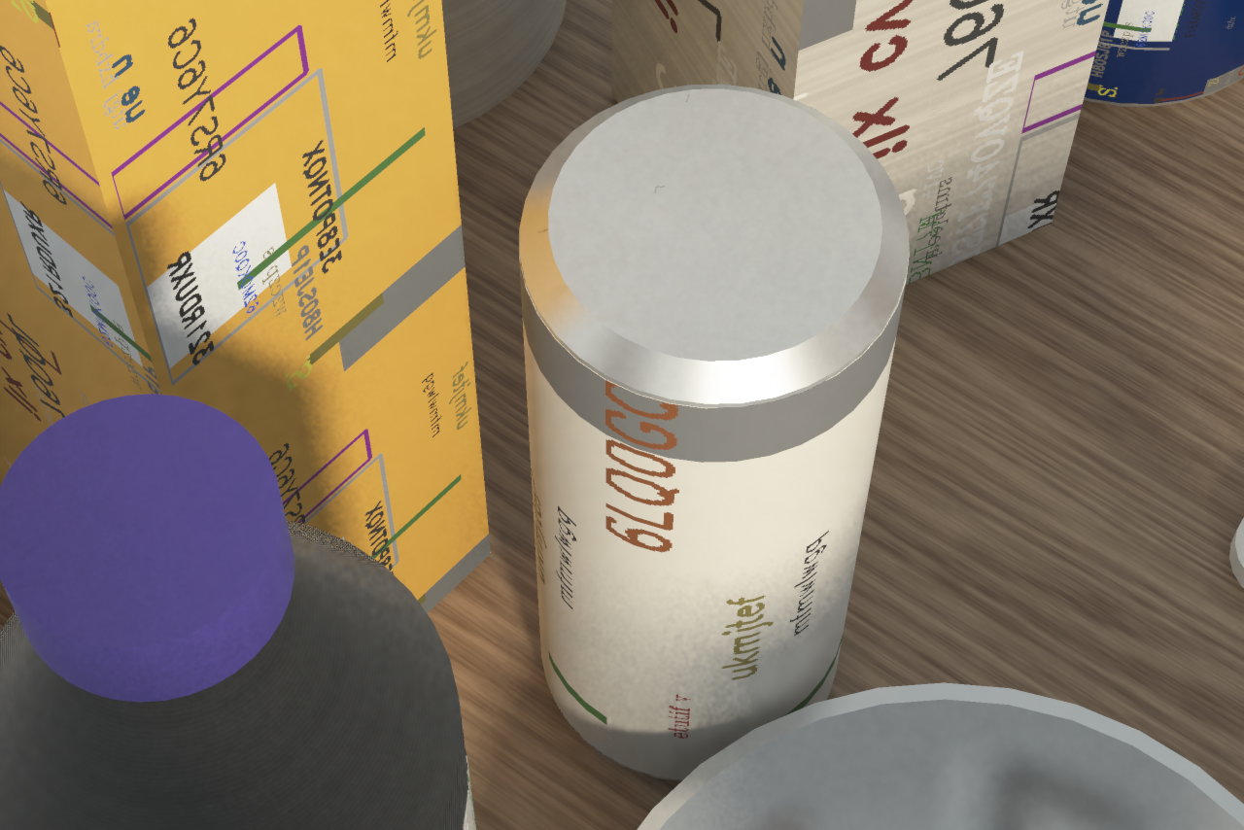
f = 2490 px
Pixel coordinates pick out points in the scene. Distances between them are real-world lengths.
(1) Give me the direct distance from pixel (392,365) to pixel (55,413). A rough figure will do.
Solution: 2 in
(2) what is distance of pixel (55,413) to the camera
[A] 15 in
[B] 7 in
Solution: A
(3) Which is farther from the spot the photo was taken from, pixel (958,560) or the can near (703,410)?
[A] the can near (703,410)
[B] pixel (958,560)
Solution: B
